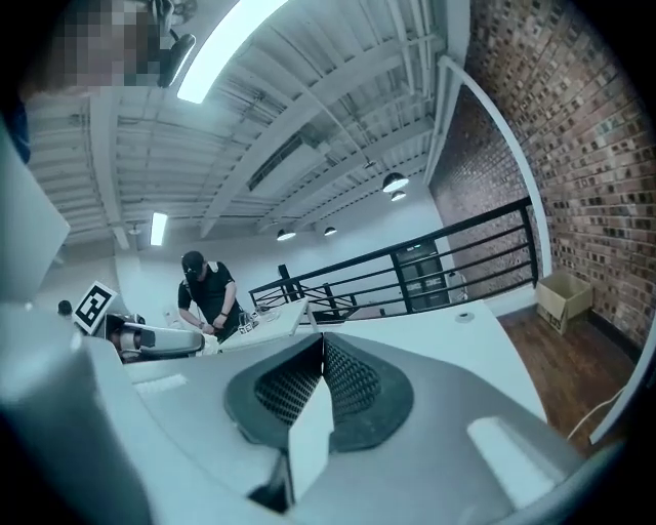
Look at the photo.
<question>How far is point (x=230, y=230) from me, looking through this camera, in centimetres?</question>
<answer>387.2 centimetres or so.</answer>
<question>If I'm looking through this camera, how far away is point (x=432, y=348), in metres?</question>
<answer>Maybe 0.343 metres.</answer>
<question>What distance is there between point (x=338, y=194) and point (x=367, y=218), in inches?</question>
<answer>Close to 54.9 inches.</answer>
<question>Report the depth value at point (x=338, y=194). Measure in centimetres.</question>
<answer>About 469.2 centimetres.</answer>
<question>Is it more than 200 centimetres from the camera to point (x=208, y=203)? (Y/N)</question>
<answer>Y</answer>
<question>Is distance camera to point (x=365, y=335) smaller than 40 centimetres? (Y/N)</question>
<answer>N</answer>
